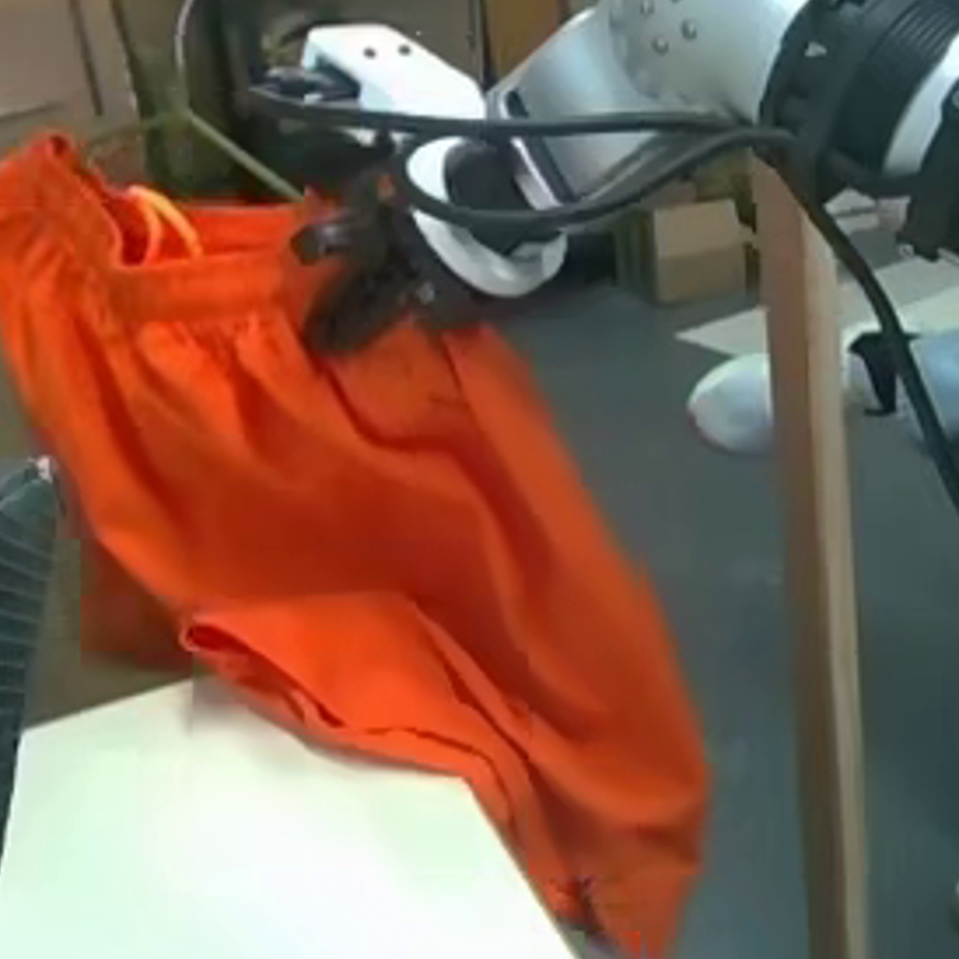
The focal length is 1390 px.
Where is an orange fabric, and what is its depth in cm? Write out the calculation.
Position in the image: (365, 530)
Opposite edges: (249, 699), (458, 335)
Apparent size = √((458 − 249)² + (699 − 335)²) = 420 px
Physical size ≈ 15.9 cm
Depth = focal length × physical size ÷ apparent size = 1390 × 15.9 ÷ 420 = 52.6 cm
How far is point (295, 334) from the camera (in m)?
0.502
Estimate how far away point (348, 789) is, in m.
0.483
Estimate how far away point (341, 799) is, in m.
0.480
